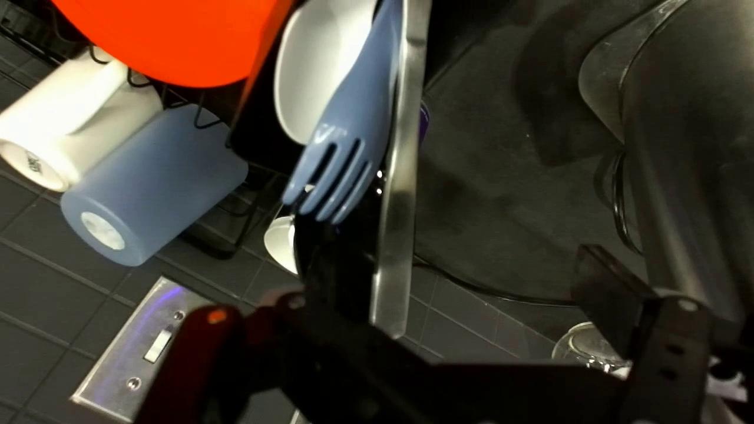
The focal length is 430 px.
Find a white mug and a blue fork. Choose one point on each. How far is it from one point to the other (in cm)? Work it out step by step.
White mug: pixel (65, 123), depth ≈ 31.1 cm
Blue fork: pixel (353, 130), depth ≈ 14.4 cm
Difference in the image plane ≈ 22.0 cm
Depth difference = 31.1 − 14.4 = 16.7 cm
Straight-line distance = √(difference in the image plane² + depth difference²) = √(22.0² + 16.7²) = 27.6 cm
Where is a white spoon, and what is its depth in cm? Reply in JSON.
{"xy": [313, 70], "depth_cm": 14.5}
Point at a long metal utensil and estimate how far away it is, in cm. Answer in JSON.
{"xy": [400, 194], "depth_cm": 16.2}
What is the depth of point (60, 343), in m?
0.339
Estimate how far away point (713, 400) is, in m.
0.147
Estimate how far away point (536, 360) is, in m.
0.552
